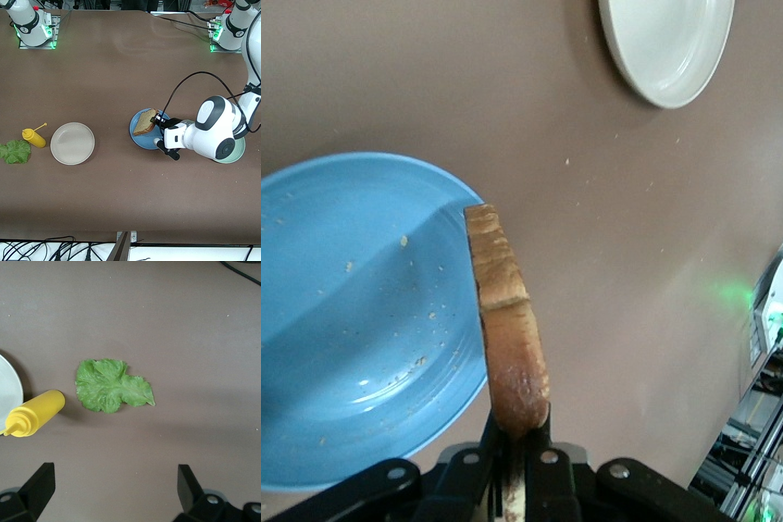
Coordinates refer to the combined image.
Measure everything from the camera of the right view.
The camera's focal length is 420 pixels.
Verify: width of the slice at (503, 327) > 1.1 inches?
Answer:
no
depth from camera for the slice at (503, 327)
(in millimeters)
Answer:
124
